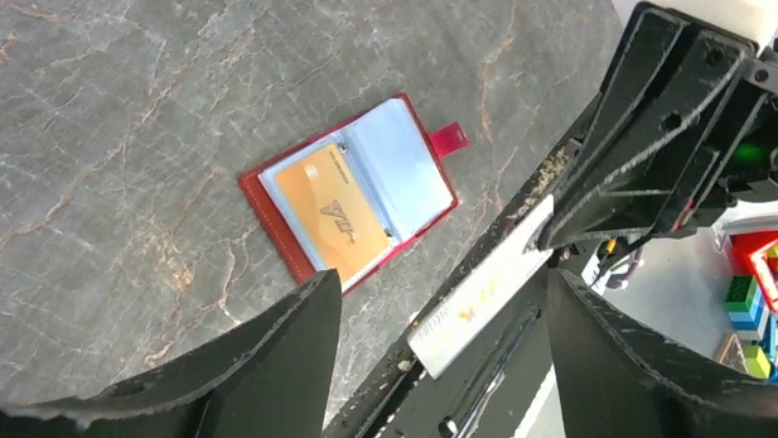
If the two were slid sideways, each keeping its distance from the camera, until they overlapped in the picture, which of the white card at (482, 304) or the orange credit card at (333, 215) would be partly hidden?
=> The orange credit card.
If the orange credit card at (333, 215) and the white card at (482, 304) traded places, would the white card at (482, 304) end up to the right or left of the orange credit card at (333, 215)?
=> Left.
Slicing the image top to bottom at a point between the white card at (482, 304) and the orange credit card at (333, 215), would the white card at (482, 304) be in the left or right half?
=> Right.
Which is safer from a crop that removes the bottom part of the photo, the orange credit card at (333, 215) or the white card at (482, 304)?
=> The orange credit card.
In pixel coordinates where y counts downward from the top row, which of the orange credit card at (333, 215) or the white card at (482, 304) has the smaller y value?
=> The orange credit card.
